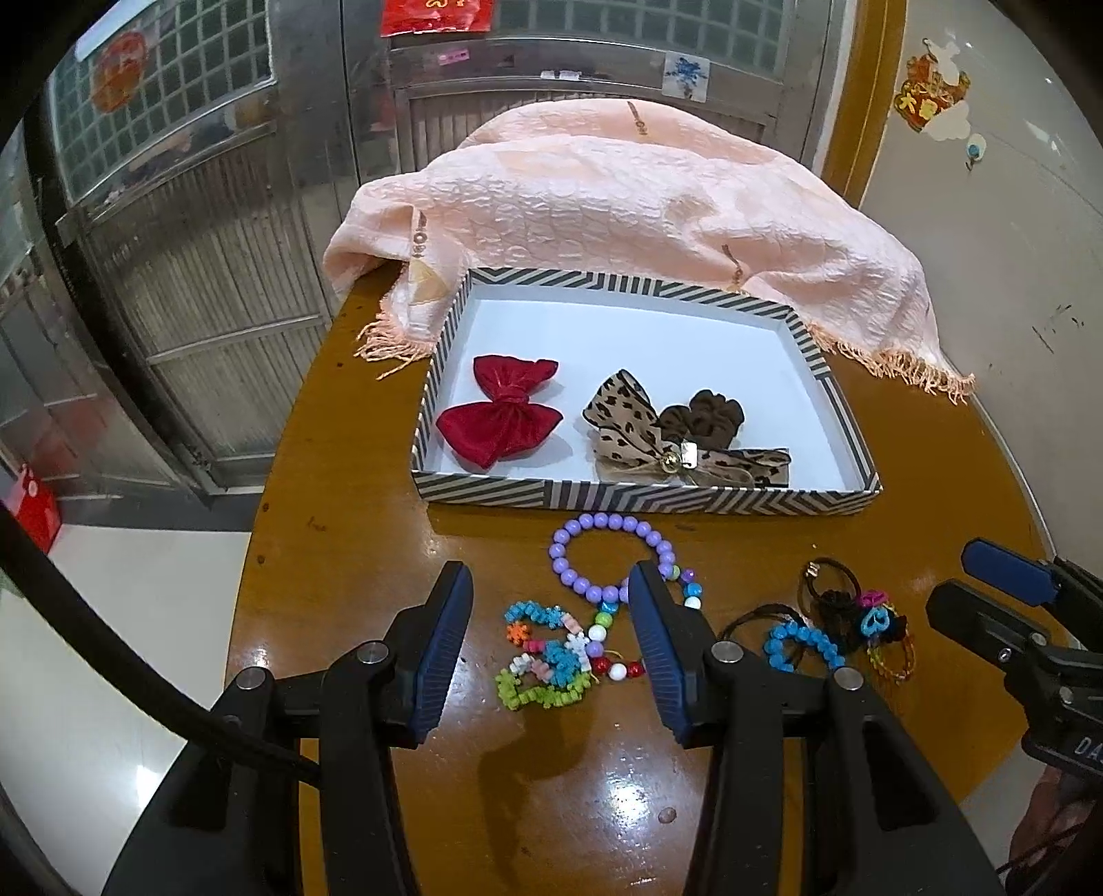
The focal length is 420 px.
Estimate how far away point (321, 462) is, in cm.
28.1
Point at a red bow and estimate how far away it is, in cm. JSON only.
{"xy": [500, 427], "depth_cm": 26.9}
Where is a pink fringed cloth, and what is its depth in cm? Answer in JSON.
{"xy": [641, 188], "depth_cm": 36.2}
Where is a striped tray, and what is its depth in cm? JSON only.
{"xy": [810, 371], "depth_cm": 34.3}
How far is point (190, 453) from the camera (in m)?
0.997
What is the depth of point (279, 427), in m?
0.998
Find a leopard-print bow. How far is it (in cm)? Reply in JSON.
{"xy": [629, 440], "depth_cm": 27.0}
